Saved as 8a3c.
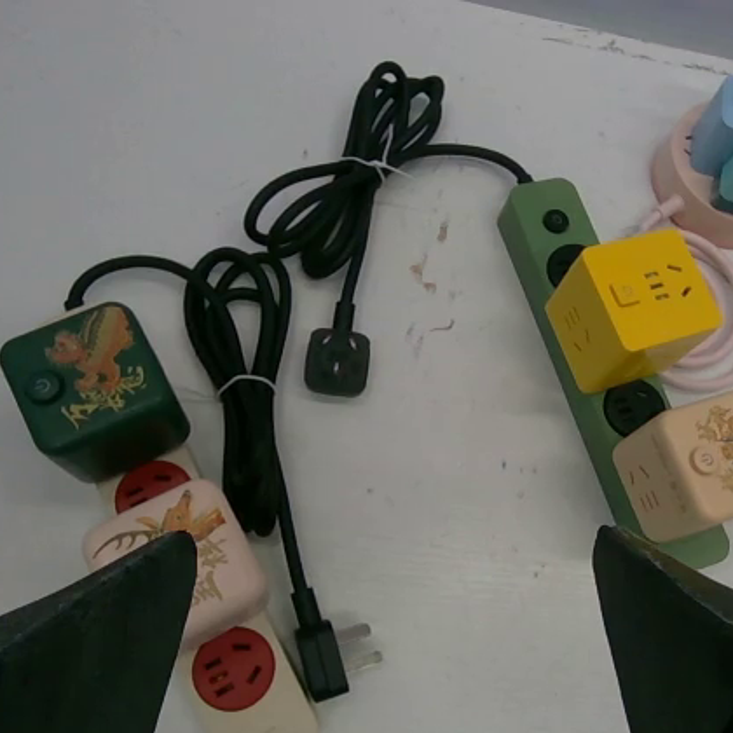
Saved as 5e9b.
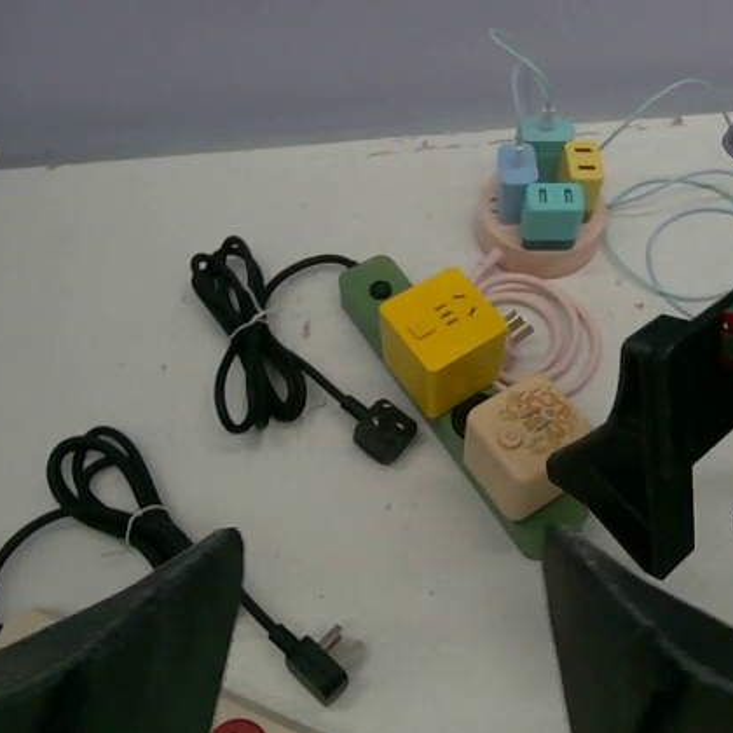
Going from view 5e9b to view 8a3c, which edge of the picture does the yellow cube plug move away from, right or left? left
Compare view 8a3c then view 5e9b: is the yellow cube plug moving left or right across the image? left
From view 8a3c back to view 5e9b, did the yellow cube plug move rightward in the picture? no
